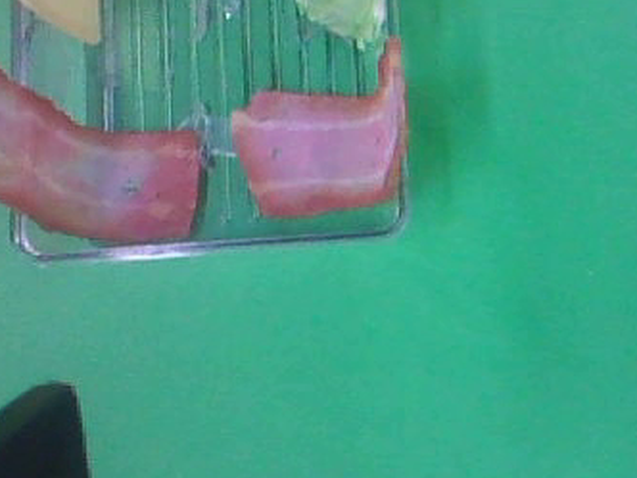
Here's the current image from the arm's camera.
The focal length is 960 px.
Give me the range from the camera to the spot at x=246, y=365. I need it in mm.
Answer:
around 370 millimetres
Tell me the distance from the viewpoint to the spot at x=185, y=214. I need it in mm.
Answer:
around 368 millimetres
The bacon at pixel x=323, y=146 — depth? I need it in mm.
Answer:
around 368 millimetres
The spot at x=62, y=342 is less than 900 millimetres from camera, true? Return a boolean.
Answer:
true
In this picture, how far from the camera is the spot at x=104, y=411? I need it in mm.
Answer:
around 375 millimetres
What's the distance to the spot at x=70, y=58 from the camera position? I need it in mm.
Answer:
around 378 millimetres
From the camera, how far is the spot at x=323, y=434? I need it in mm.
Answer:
around 365 millimetres
